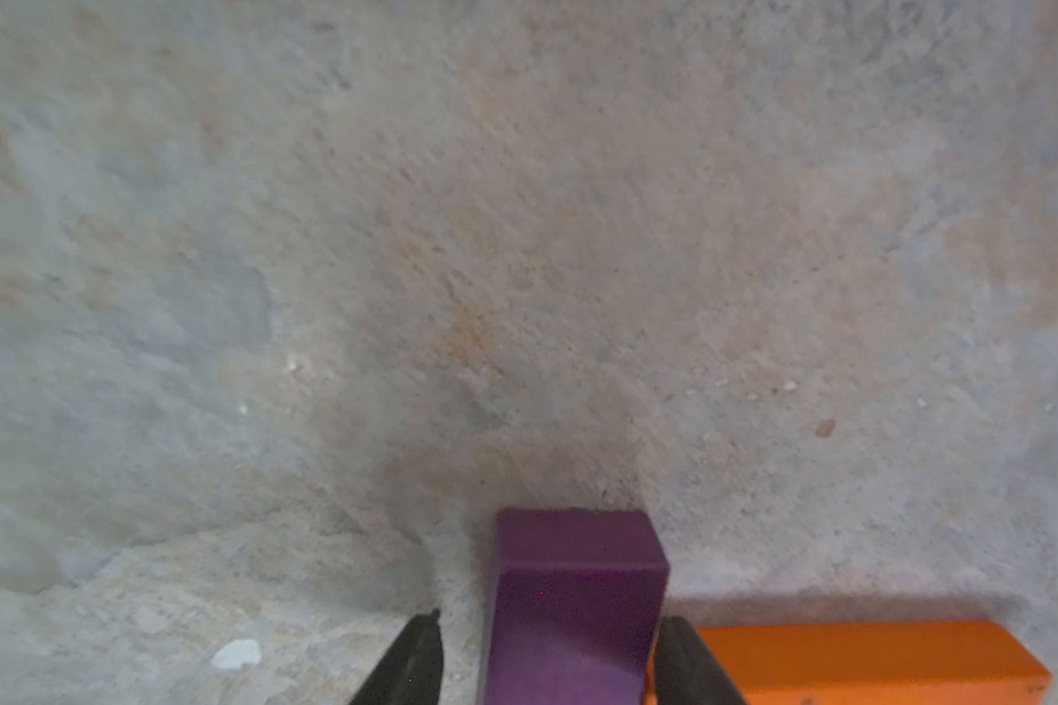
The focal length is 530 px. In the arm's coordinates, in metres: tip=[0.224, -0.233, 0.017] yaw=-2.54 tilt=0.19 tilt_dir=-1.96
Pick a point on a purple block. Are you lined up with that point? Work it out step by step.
Purple block: at (567, 657)
Spot straight below the gripper: (551, 634)
Gap right in the image ≈ 0.002 m
Gap up in the image ≈ 0.006 m, after correcting for the viewing angle (in raw pixels, the point is below the landing spot)
Image right, in the arm's axes = (cos(yaw), sin(yaw)) = (cos(-2.54), sin(-2.54)) = (-0.824, -0.566)
Image up, in the arm's axes = (-sin(yaw), cos(yaw)) = (0.566, -0.824)
Move = gap right · image right + gap up · image up = 0.002 · (-0.824, -0.566) + 0.006 · (0.566, -0.824) = (0.002, -0.006) m
Target = tip + move = (0.224, -0.233) + (0.002, -0.006) = (0.226, -0.239) m
Distance to move = √(0.002² + (-0.006)²) = 0.006 m
Lined up (within 0.02 m)? 0.006 < 0.02, so yes
